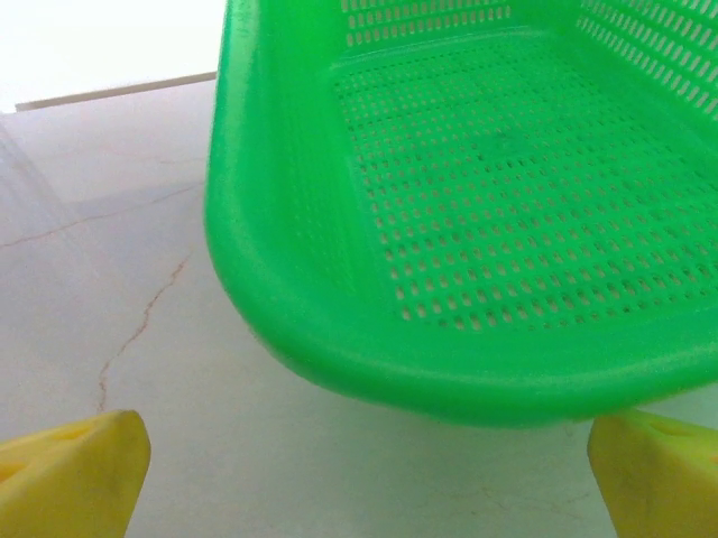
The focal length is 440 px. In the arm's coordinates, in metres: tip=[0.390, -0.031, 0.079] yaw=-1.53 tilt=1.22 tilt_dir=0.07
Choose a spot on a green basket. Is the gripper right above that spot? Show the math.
Green basket: pixel (462, 191)
Spot straight below the gripper: (367, 432)
Error right in the picture ≈ 0.048 m
Error up in the picture ≈ 0.153 m
Picture right, in the arm's axes = (cos(yaw), sin(yaw)) = (cos(-1.53), sin(-1.53)) = (0.041, -0.999)
Picture up, in the arm's axes = (-sin(yaw), cos(yaw)) = (0.999, 0.041)
Move = error right * picture right + error up * picture up = 0.048 * (0.041, -0.999) + 0.153 * (0.999, 0.041) = (0.155, -0.042) m
Goal = tip + move = (0.390, -0.031) + (0.155, -0.042) = (0.545, -0.073) m
Length of the move = sqrt(0.155^2 + (-0.042)^2) = 0.161 m
Lined up (within 0.02 m)? 0.161 >= 0.02, so no
